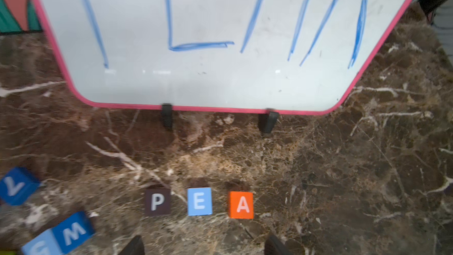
If this photo were flipped horizontally, left to right, would the blue block located at (15, 188) be on the left or right side of the orange cube located at (241, 211)?
Answer: right
Which sideways nudge to the orange cube located at (241, 211) is the risky one with the blue block located at (15, 188) nearby, right or left from the camera's view?
Answer: left
